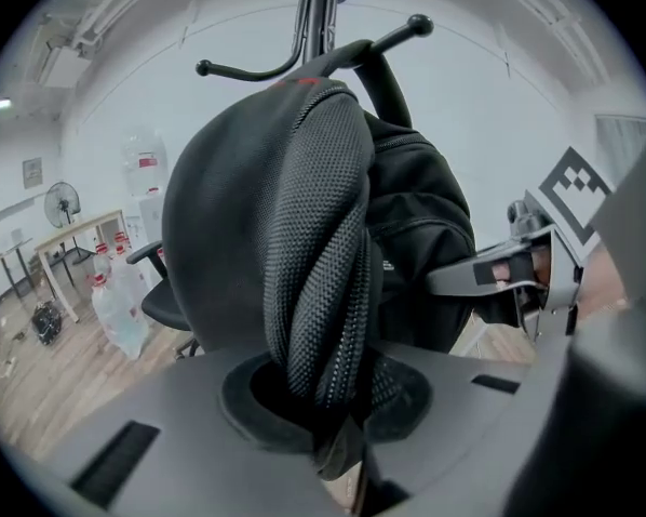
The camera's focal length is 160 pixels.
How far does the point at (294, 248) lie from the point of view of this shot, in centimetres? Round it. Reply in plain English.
Relative to the camera, the point at (294, 248) sits at a depth of 7 cm.
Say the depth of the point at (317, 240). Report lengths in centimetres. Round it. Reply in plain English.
The camera is separated from the point at (317, 240) by 7 cm.
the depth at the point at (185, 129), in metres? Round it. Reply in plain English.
Measured from the camera, the point at (185, 129) is 0.69 m away.
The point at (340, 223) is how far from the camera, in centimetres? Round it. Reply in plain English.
The distance between the lens and the point at (340, 223) is 7 cm.
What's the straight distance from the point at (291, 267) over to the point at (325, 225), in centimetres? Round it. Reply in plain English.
Between the point at (291, 267) and the point at (325, 225), the distance is 2 cm.
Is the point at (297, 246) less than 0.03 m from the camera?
No.
